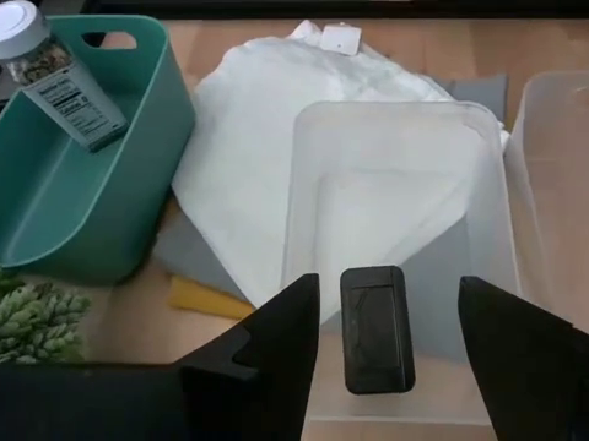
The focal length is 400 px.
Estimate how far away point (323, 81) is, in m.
0.34
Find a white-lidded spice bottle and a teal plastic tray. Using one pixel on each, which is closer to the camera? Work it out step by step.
White-lidded spice bottle: pixel (11, 34), depth ≈ 25.8 cm
Teal plastic tray: pixel (54, 203), depth ≈ 32.4 cm
Compare the depths: 25.8 < 32.4
Closer to the camera: white-lidded spice bottle
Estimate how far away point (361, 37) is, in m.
0.39
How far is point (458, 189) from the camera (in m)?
0.30
